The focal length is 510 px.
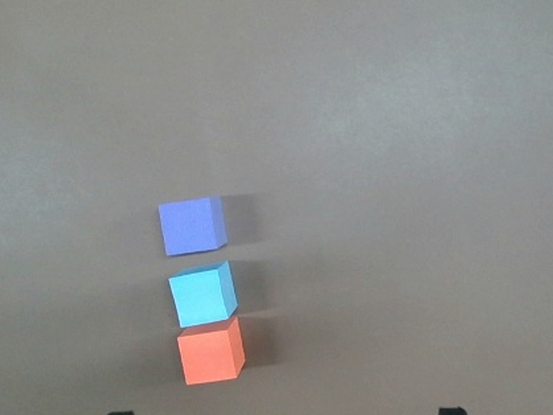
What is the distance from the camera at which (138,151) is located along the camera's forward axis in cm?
66.2

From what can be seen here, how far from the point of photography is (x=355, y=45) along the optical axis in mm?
620

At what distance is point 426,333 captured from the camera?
635 millimetres

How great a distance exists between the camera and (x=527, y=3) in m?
0.591

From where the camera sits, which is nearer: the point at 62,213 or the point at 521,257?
the point at 521,257

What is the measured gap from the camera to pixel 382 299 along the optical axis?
0.638 metres

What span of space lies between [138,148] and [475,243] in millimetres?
439

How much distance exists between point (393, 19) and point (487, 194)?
0.242 metres

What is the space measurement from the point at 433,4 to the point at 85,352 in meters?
0.624

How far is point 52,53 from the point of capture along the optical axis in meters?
0.666

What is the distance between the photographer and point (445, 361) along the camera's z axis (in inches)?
24.96

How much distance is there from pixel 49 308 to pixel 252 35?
1.440ft

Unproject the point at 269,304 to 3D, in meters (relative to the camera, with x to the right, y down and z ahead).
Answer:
(-0.008, 0.125, 0.657)

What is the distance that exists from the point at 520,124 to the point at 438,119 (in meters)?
0.100

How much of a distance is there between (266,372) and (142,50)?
434 millimetres

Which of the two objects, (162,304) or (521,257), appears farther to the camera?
(162,304)

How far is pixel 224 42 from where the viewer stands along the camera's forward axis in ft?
2.095

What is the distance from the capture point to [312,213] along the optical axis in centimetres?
64.1

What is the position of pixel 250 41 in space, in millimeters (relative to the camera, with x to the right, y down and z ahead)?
(-30, -201, 635)

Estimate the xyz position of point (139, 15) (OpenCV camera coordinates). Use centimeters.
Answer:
(-16.5, -23.4, 64.9)

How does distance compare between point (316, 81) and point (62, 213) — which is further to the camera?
point (62, 213)
